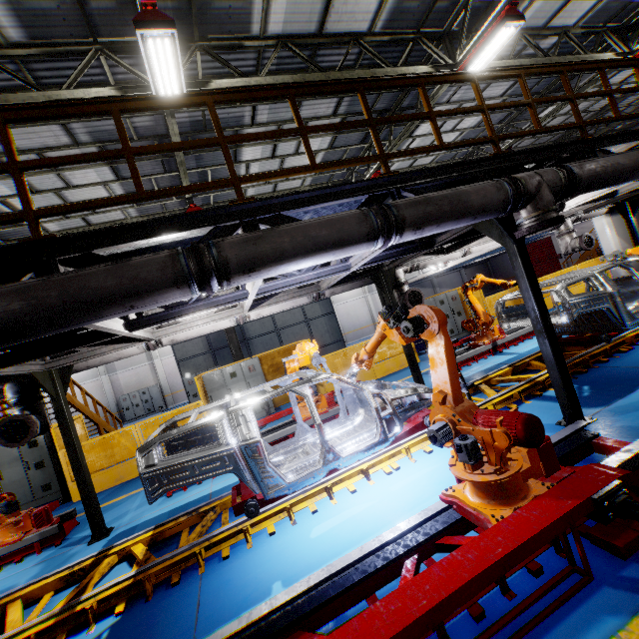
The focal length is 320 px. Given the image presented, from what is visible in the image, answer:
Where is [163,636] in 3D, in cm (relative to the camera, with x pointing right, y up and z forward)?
(-164, -332, 334)

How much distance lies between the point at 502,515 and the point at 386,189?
3.78 metres

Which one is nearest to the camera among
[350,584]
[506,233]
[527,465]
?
[350,584]

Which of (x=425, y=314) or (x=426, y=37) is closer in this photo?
(x=425, y=314)

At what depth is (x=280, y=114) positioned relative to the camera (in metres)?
9.90

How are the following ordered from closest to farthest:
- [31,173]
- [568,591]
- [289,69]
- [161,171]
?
[568,591]
[289,69]
[31,173]
[161,171]

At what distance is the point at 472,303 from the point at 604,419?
18.8ft

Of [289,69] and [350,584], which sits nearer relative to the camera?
[350,584]

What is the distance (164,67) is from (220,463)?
6.57 meters

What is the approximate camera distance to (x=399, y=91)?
10555 millimetres

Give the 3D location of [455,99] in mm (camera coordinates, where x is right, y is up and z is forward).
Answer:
(5212, 8419, 12219)

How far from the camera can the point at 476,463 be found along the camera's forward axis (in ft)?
10.1

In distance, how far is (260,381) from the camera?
1203cm

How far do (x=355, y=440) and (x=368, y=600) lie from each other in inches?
112

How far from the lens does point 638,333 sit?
7398 millimetres

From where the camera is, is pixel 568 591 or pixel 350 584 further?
pixel 350 584

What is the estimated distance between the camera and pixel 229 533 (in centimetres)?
445

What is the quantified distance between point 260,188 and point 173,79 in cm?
845

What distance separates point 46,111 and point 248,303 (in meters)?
3.56

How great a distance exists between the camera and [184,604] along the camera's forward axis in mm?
3701

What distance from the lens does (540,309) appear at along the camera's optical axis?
4727 millimetres

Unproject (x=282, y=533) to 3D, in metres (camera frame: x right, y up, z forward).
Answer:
(-0.52, -2.97, 4.43)

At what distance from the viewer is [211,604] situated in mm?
3566
